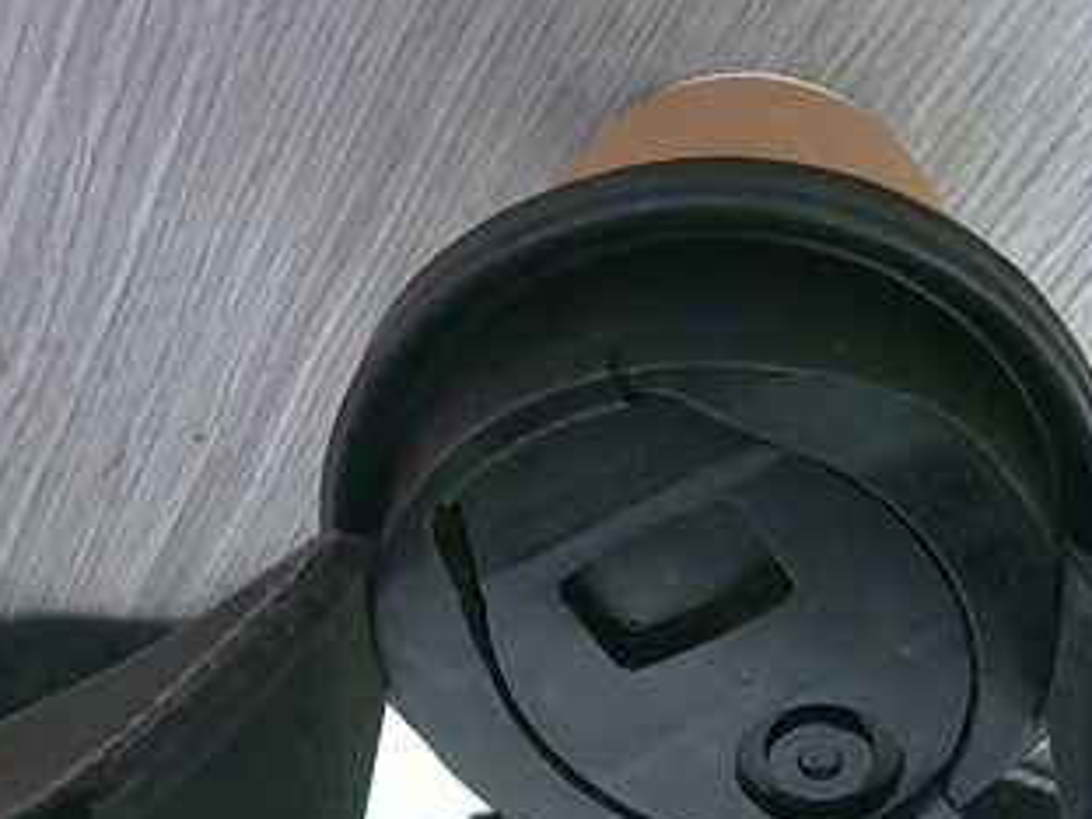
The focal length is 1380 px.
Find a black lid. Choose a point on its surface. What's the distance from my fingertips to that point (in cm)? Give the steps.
Where the fingertips would meet: at (714, 564), depth ≈ 14.9 cm
Black lid: at (722, 456), depth ≈ 12.9 cm
Forward = object depth - fingertip depth = 12.9 - 14.9 = -2.0 cm
Right of the fingertips ≈ 0.1 cm
Down from the fingertips ≈ -1.3 cm
Straight-line distance = √(forward² + right² + down²) = √((-2.0)² + 0.1² + (-1.3)²) = 2.4 cm
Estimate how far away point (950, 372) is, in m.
0.132
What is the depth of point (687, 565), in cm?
13.9
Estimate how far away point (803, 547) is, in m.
0.135
